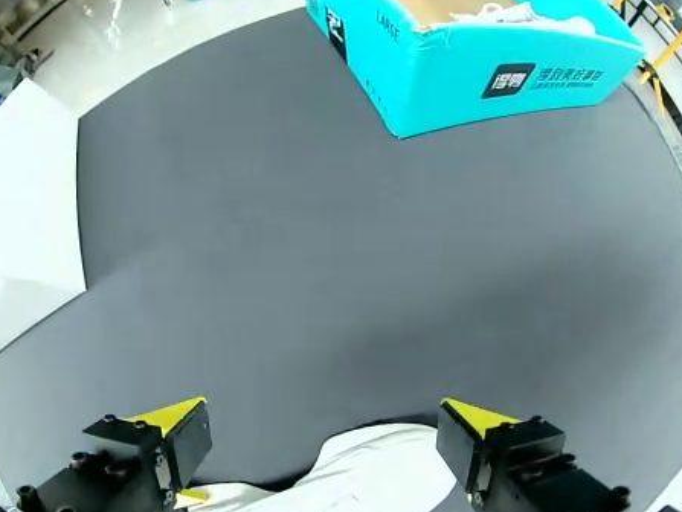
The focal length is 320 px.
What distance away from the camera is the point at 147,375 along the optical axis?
0.275m

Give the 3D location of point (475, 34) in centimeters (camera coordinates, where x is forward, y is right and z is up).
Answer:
(19.1, 10.6, 17.6)

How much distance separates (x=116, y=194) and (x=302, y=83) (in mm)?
267

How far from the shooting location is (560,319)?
284 mm

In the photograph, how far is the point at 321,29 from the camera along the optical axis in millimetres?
372

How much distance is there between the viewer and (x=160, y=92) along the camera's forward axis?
35.9 centimetres

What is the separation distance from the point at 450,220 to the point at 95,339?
0.416m

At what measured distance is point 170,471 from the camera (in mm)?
66

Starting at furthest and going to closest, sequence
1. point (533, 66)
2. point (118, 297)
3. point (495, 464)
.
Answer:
point (118, 297) → point (533, 66) → point (495, 464)

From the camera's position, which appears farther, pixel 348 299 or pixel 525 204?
pixel 525 204

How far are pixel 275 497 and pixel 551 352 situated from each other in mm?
300

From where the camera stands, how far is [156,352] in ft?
0.922

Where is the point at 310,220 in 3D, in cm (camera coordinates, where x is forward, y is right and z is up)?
(30.9, -2.9, 3.5)

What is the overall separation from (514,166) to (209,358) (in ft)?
1.274

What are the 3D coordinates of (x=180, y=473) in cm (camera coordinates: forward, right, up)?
(7.1, -4.8, -6.5)

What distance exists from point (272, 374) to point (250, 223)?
14.8cm

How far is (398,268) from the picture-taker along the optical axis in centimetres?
29.7

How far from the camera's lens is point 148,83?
1.202 feet

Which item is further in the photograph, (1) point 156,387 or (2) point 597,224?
(2) point 597,224

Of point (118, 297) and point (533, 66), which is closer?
point (533, 66)

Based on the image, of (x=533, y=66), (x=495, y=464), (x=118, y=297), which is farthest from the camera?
(x=118, y=297)

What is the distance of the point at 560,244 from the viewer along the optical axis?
0.302 m

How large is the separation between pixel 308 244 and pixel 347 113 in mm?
159
